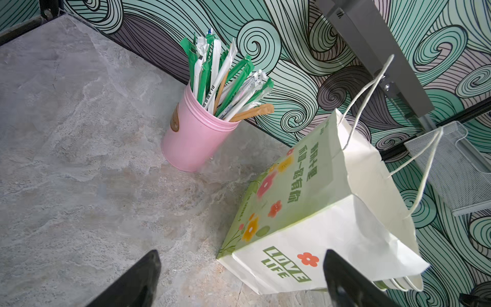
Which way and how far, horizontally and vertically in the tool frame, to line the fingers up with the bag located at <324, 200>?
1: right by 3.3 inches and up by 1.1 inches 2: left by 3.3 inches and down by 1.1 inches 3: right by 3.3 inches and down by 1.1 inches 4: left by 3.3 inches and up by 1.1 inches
3
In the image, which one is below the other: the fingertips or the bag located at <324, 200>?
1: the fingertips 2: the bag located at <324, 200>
1
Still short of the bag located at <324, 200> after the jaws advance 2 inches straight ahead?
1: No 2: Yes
2
